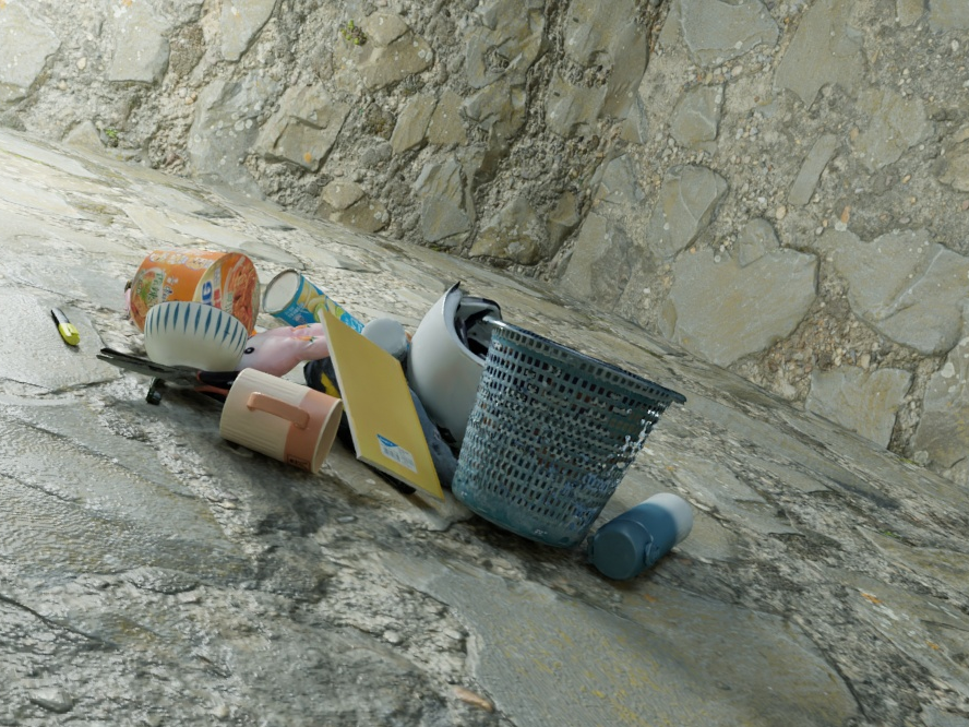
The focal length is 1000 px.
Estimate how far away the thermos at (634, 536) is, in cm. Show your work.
Edges: (595, 567), (689, 503)
Real size across the view ≈ 12.6 cm
Apparent size = √((689 − 595)² + (567 − 503)²) = 114 px
Depth = focal length × real size / apparent size = 1000 × 12.6 / 114 = 110.5 cm
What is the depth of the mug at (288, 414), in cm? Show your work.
Edges: (225, 399), (334, 439)
Real size across the view ≈ 11.9 cm
Apparent size = √((334 − 225)² + (439 − 399)²) = 116 px
Depth = focal length × real size / apparent size = 1000 × 11.9 / 116 = 102.6 cm
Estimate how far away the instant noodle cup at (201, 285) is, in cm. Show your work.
Edges: (127, 287), (260, 294)
Real size across the view ≈ 17.1 cm
Apparent size = √((260 − 127)² + (294 − 287)²) = 133 px
Depth = focal length × real size / apparent size = 1000 × 17.1 / 133 = 128.6 cm
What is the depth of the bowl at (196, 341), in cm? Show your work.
Edges: (144, 328), (246, 343)
Real size across the view ≈ 11.7 cm
Apparent size = √((246 − 144)² + (343 − 328)²) = 103 px
Depth = focal length × real size / apparent size = 1000 × 11.7 / 103 = 113.6 cm
